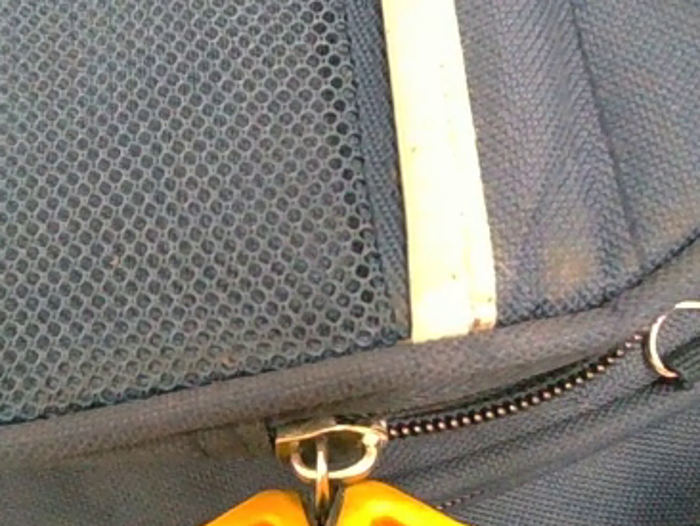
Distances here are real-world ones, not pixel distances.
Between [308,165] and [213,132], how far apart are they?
0.014 metres

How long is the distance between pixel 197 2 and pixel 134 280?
0.128 feet

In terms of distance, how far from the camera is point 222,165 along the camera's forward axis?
3.74 inches

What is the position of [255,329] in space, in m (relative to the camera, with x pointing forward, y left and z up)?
(0.090, 0.011, -0.008)

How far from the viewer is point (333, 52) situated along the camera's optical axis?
0.096 m

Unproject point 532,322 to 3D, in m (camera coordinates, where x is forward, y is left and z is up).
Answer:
(0.092, -0.022, -0.007)

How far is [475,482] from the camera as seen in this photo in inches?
4.60

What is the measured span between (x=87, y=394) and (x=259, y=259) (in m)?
0.027

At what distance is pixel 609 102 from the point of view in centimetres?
10.2

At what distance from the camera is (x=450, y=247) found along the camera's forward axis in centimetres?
9.1

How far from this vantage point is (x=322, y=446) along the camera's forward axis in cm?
9.4

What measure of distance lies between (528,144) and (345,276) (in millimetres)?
29

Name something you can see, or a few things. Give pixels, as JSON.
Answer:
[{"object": "small metal ring", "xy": [689, 339]}]

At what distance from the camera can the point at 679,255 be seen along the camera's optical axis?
3.85 inches

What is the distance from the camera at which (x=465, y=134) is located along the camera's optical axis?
9.4 cm
